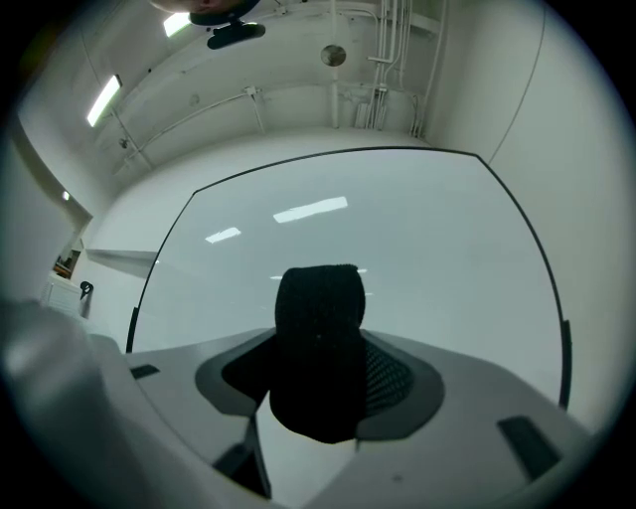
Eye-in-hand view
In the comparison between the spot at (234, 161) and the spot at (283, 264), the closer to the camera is the spot at (283, 264).
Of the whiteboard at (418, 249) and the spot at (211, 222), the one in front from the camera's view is the whiteboard at (418, 249).
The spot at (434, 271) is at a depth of 7.8 in.
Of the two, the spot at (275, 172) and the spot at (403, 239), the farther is the spot at (275, 172).
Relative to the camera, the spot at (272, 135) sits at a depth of 51.6 in.
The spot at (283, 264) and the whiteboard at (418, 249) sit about 9.1 in from each other.
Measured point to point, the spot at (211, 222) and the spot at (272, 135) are 59.1 in apart.
